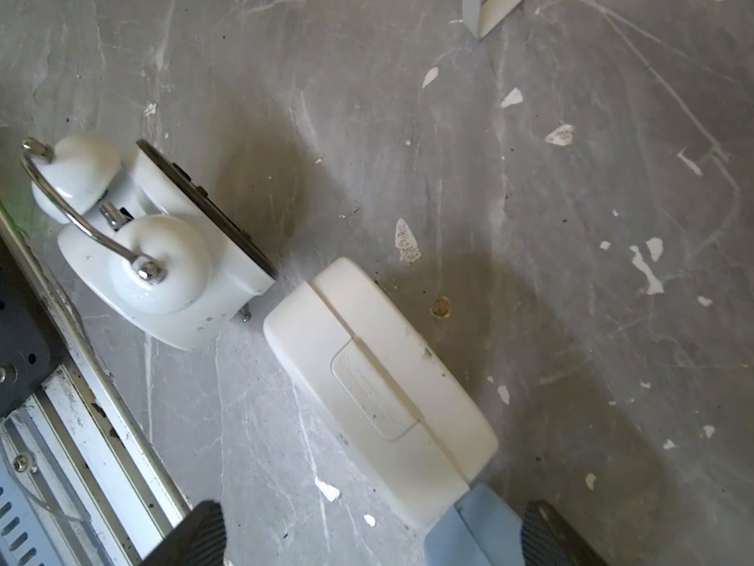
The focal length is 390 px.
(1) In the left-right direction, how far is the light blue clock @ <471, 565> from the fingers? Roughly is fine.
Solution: The off-center distance of the light blue clock @ <471, 565> from the gripper centerline is 4 cm right.
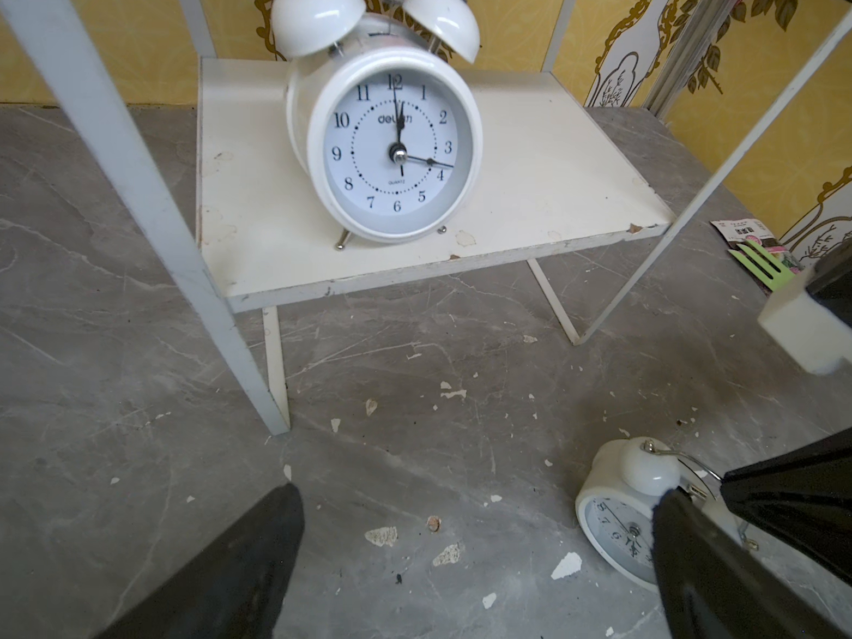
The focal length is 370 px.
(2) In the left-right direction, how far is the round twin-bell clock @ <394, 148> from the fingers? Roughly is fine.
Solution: The off-center distance of the round twin-bell clock @ <394, 148> from the gripper centerline is 3 cm left.
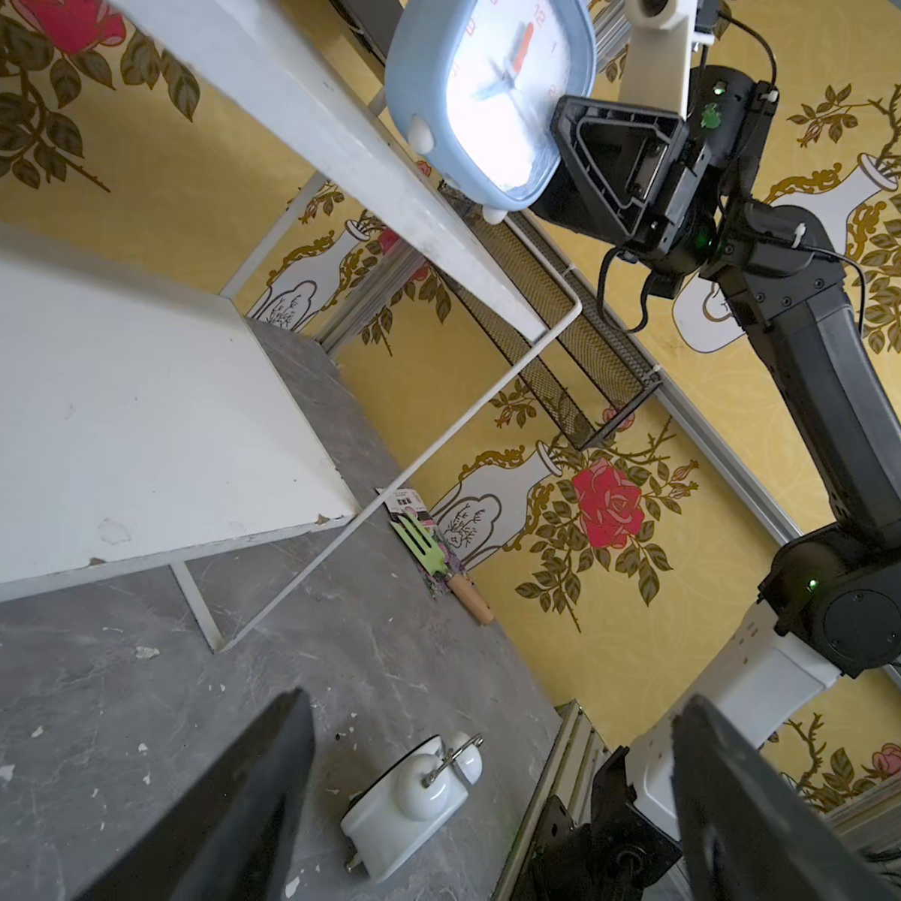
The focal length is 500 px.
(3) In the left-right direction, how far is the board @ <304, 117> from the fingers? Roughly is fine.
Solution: The off-center distance of the board @ <304, 117> from the gripper centerline is 4 cm left.
